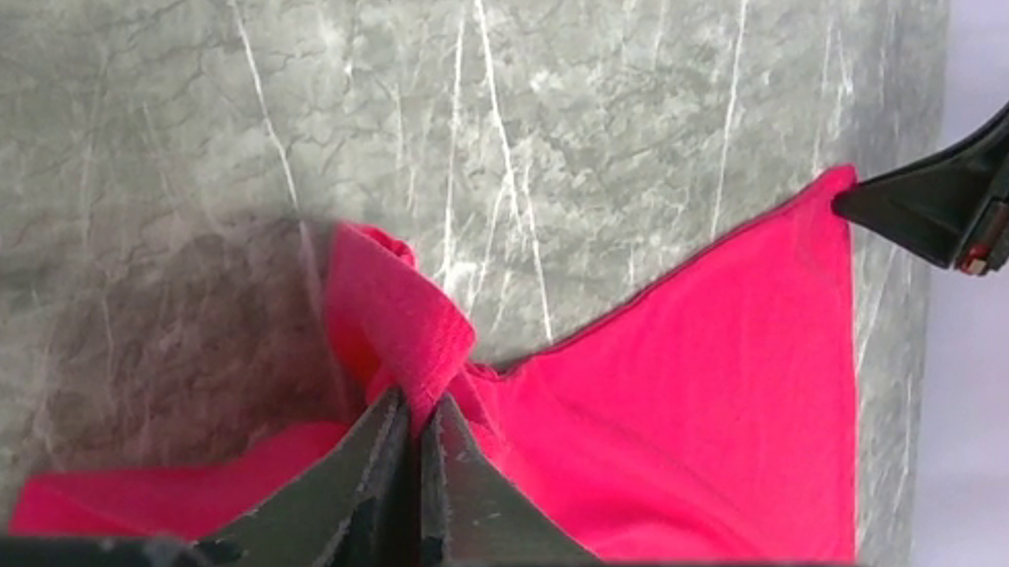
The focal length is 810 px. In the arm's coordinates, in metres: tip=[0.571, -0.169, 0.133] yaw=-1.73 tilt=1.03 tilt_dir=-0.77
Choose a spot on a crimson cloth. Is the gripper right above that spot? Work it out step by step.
Crimson cloth: pixel (679, 434)
Going straight down, the gripper lands at: (159, 342)
Gap right in the picture ~ 0.280 m
Gap up in the picture ~ -0.073 m
Picture right, in the arm's axes = (cos(yaw), sin(yaw)) = (cos(-1.73), sin(-1.73)) = (-0.159, -0.987)
Picture up, in the arm's axes = (-sin(yaw), cos(yaw)) = (0.987, -0.159)
Move = gap right * picture right + gap up * picture up = 0.280 * (-0.159, -0.987) + (-0.073) * (0.987, -0.159) = (-0.117, -0.265) m
New position = tip + move = (0.571, -0.169) + (-0.117, -0.265) = (0.454, -0.434) m
Distance to move = sqrt((-0.117)**2 + (-0.265)**2) = 0.290 m
Lined up (within 0.02 m)? 0.290 >= 0.02, so no
